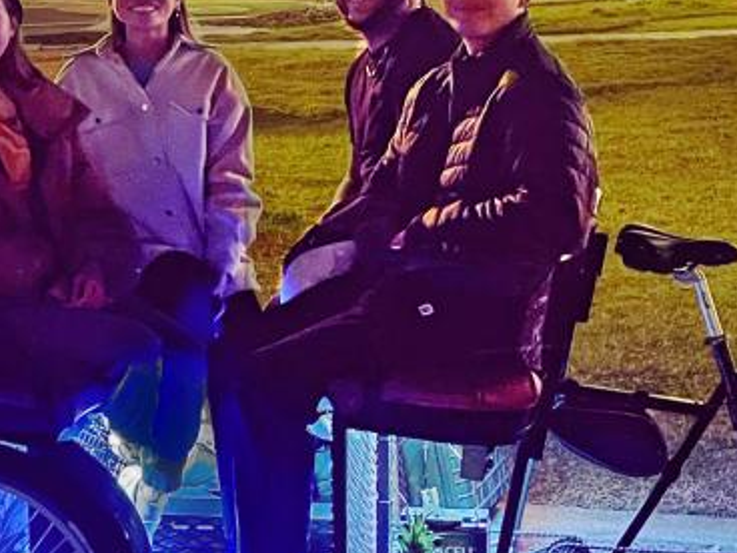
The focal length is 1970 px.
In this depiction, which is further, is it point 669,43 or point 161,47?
point 669,43

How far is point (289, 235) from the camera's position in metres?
10.5

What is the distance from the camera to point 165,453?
5045 millimetres

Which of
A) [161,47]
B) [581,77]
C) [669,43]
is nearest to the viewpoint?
[161,47]

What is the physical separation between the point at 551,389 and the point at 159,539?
130 centimetres

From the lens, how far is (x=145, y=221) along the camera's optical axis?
5.38 meters

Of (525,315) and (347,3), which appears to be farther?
(347,3)

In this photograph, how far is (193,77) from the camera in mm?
5443

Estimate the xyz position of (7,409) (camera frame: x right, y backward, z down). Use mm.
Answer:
(-784, -4340, 289)

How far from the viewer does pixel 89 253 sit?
195 inches

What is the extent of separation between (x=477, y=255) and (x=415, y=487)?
0.95 m

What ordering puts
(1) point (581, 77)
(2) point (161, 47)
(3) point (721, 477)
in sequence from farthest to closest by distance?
(1) point (581, 77) > (3) point (721, 477) > (2) point (161, 47)

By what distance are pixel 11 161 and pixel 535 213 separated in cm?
136

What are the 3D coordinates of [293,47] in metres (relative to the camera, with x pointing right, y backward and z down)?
(-0.80, -21.16, -2.45)

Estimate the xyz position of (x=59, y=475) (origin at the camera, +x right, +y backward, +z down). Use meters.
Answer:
(-0.67, -4.30, 0.43)

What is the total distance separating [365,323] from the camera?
4.40 metres

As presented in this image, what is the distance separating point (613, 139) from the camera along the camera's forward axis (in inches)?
557

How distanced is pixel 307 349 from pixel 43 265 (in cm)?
78

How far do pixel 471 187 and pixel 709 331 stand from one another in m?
0.65

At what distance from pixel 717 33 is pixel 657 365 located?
15.4 metres

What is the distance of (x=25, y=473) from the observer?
431 centimetres

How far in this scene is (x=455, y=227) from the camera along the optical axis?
4.54 metres

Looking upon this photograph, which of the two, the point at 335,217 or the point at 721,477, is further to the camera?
the point at 721,477
